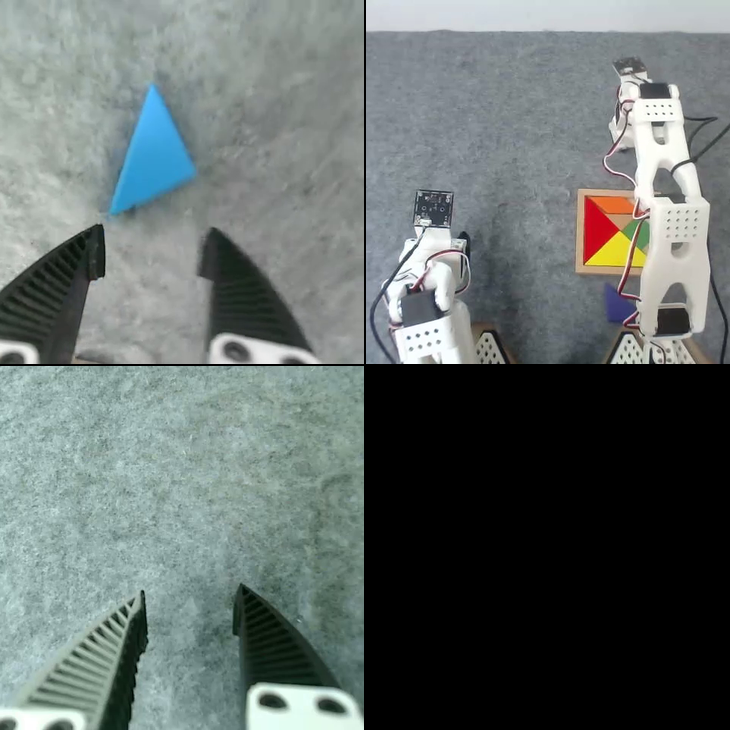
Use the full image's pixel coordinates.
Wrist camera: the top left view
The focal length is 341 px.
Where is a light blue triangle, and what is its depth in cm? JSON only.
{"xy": [154, 155], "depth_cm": 11.5}
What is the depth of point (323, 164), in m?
0.127
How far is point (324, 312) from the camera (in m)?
0.149
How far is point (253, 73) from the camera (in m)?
0.117
